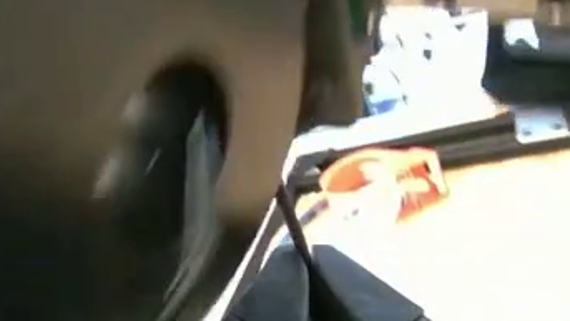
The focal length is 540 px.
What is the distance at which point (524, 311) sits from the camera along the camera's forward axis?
410mm

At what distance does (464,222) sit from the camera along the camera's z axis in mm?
511

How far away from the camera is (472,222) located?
1.660 feet

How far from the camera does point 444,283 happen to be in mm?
460

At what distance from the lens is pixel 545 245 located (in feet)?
1.487

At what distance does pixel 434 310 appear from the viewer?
1.448ft
